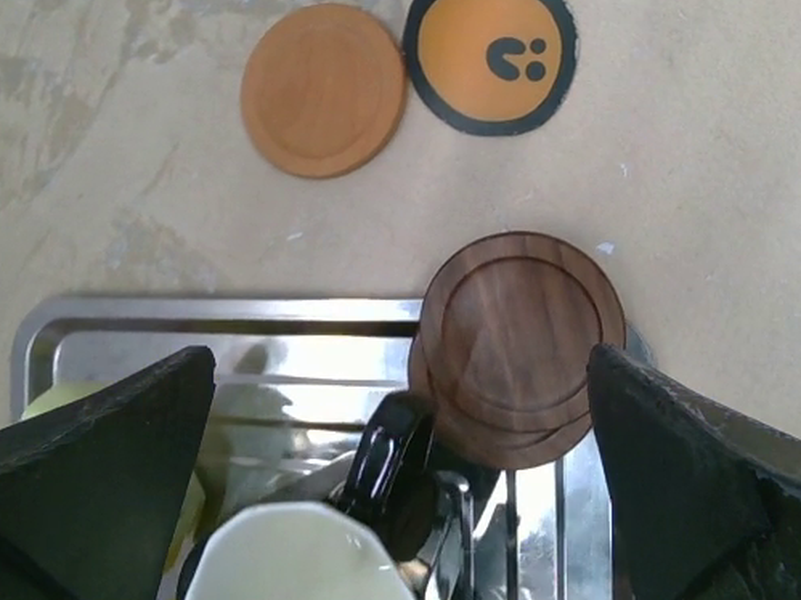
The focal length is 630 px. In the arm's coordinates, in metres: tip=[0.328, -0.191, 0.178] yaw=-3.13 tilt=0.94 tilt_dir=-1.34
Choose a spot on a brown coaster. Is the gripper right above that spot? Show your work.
Brown coaster: pixel (323, 90)
Going straight down, the gripper lands at: (493, 336)
Gap right in the picture ≈ -0.090 m
Gap up in the picture ≈ 0.122 m
Picture right, in the arm's axes = (cos(yaw), sin(yaw)) = (cos(-3.13), sin(-3.13)) = (-1.000, -0.012)
Picture up, in the arm's axes = (-sin(yaw), cos(yaw)) = (0.012, -1.000)
Move = gap right × picture right + gap up × picture up = -0.090 × (-1.000, -0.012) + 0.122 × (0.012, -1.000) = (0.091, -0.121) m
Target = tip + move = (0.328, -0.191) + (0.091, -0.121) = (0.419, -0.312) m
Distance to move = √(0.091² + (-0.121)²) = 0.151 m
Lined up (within 0.02 m)? 0.151 ≥ 0.02, so no
